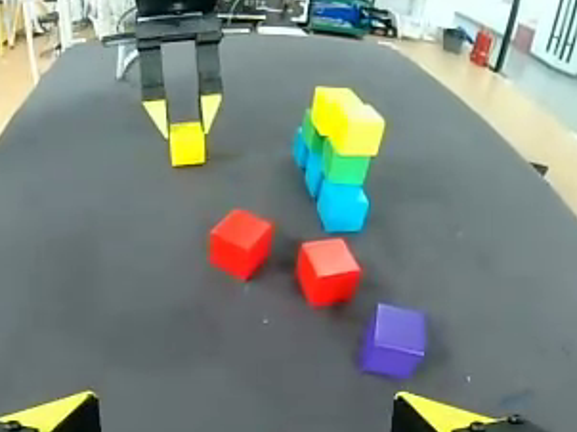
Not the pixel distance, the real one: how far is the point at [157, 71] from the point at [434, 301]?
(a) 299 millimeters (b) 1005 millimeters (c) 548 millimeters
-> (a) 299 millimeters
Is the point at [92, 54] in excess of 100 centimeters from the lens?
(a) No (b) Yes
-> (a) No
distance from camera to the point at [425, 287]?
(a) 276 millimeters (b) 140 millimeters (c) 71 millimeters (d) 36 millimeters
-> (a) 276 millimeters
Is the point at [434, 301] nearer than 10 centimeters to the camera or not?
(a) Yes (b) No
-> (b) No
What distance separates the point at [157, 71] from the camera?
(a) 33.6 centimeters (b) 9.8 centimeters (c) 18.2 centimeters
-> (a) 33.6 centimeters
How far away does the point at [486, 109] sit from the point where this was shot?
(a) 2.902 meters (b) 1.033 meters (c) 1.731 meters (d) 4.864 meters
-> (a) 2.902 meters
